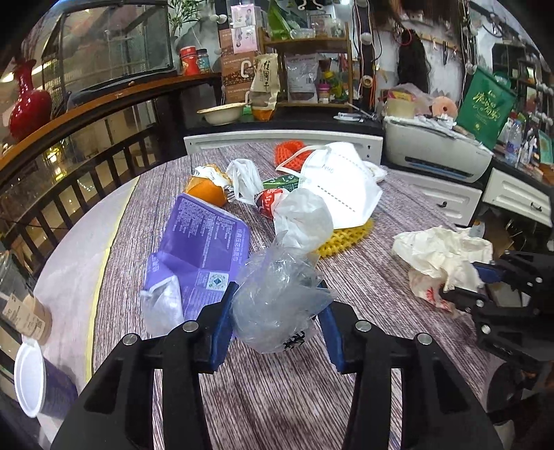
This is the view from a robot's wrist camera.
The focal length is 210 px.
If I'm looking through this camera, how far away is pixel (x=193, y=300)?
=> 170 millimeters
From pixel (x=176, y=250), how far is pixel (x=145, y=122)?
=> 1499 millimeters
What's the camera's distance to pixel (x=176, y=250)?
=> 196 millimeters
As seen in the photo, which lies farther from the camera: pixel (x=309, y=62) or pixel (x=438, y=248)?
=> Pixel (x=309, y=62)
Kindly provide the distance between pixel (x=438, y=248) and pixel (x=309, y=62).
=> 849 millimeters
